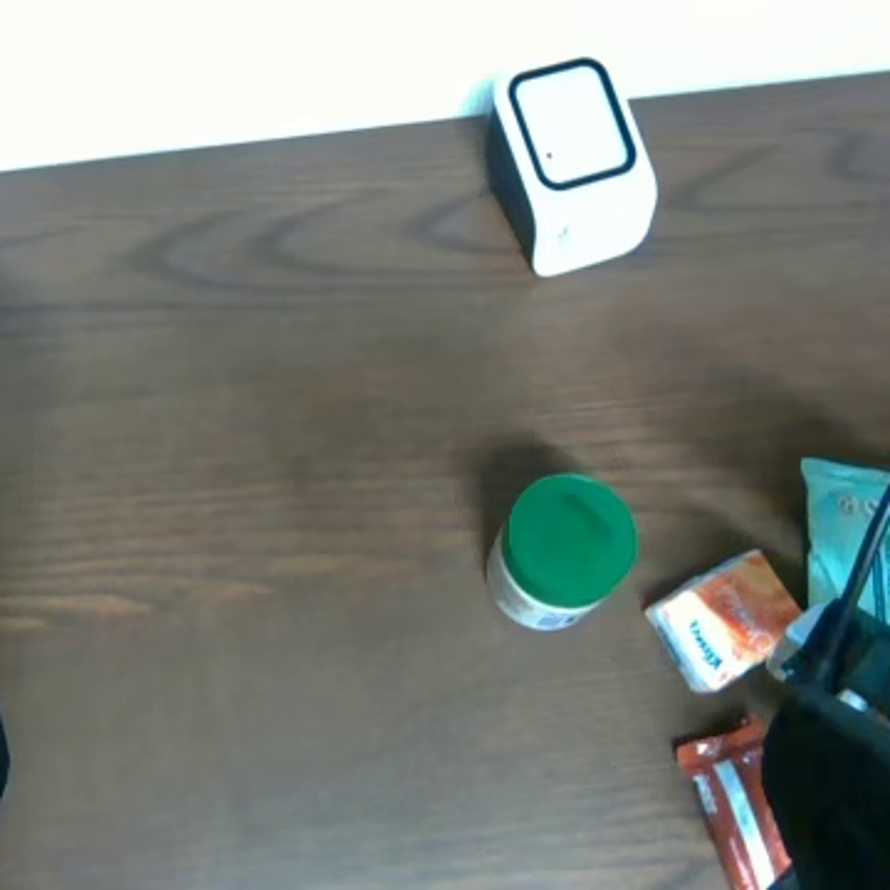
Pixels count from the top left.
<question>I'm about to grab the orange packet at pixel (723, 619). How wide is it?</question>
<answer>It measures about 7.3cm.</answer>
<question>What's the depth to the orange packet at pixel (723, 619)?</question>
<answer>44.3cm or so.</answer>
